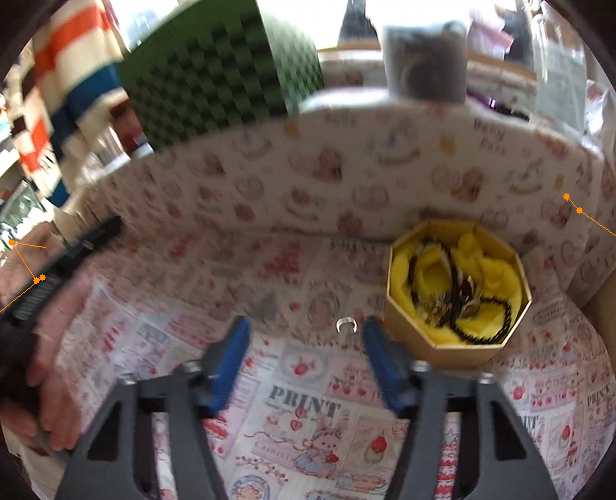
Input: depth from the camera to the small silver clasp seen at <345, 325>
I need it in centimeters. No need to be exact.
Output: Roughly 19 cm from the viewpoint.
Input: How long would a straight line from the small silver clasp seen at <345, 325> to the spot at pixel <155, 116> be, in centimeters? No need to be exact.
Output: It's about 27 cm.
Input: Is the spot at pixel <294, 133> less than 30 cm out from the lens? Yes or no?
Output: Yes
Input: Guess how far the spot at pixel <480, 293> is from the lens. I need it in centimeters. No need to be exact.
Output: 15 cm from the camera.
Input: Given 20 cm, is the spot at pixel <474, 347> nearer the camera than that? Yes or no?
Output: Yes
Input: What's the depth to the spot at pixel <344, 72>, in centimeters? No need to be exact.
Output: 21 cm or so.
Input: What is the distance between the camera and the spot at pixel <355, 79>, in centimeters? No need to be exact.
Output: Looks like 21 cm.
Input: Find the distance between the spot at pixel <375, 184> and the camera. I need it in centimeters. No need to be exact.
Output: It's roughly 20 cm from the lens.
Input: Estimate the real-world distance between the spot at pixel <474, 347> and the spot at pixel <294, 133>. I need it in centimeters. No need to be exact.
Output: The distance is about 22 cm.
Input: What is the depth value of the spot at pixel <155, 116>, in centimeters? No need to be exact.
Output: That's 17 cm.
